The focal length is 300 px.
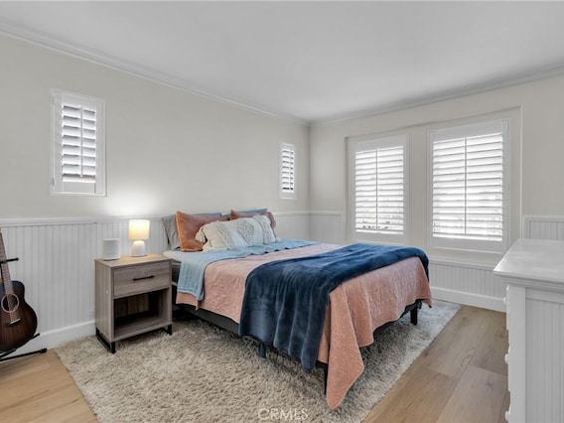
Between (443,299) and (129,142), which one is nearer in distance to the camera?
(129,142)

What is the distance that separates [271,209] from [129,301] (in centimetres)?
227

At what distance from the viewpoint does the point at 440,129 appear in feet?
12.4

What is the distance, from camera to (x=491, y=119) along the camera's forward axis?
340 cm

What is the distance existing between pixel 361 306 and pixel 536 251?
107 centimetres

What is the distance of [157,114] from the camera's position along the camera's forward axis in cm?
332

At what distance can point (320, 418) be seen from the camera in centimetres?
169

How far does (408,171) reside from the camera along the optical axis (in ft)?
13.3

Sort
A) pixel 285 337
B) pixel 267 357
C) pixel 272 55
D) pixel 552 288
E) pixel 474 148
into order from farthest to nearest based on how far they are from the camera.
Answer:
pixel 474 148, pixel 272 55, pixel 267 357, pixel 285 337, pixel 552 288

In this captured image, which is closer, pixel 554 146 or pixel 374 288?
pixel 374 288

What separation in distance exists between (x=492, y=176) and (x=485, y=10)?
1913 millimetres

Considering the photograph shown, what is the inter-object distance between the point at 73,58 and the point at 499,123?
4.40m

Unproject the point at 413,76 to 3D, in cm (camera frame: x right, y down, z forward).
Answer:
(143, -146, 320)

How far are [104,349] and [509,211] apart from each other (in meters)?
4.26

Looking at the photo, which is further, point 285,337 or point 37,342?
point 37,342

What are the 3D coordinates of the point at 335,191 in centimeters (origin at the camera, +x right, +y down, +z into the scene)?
(88, -33, 490)

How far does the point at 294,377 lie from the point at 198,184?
245 cm

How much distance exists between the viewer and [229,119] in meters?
4.03

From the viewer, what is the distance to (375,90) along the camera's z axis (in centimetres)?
363

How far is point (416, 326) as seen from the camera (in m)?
2.93

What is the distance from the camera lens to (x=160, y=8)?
85.8 inches

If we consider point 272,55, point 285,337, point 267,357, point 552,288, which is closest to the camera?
point 552,288

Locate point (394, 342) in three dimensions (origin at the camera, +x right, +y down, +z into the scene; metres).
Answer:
(0.98, 1.14, 2.58)
